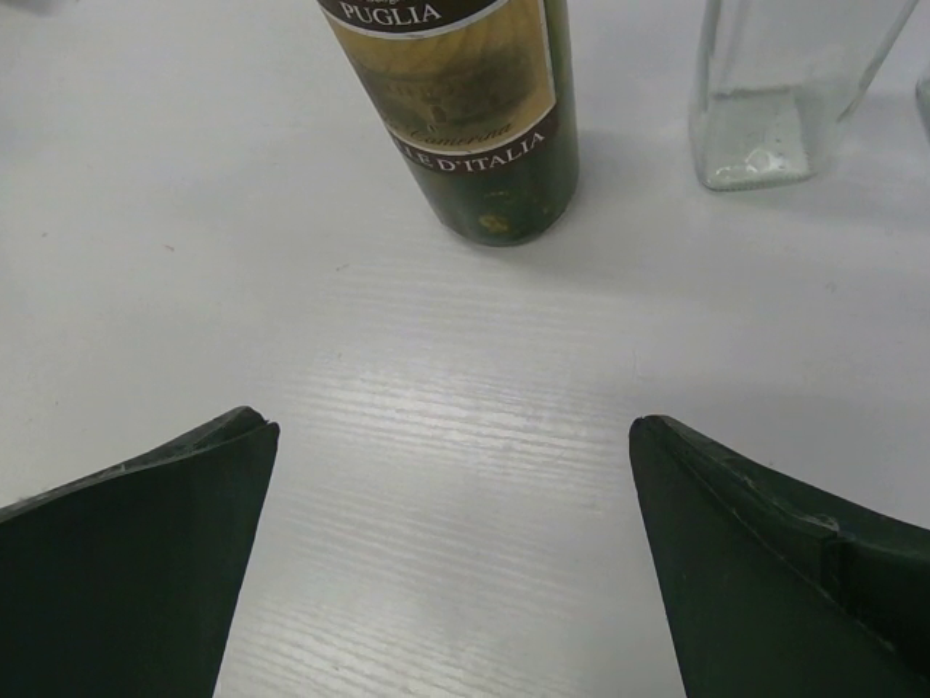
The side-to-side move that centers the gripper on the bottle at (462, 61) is 0.1 inches to the right.
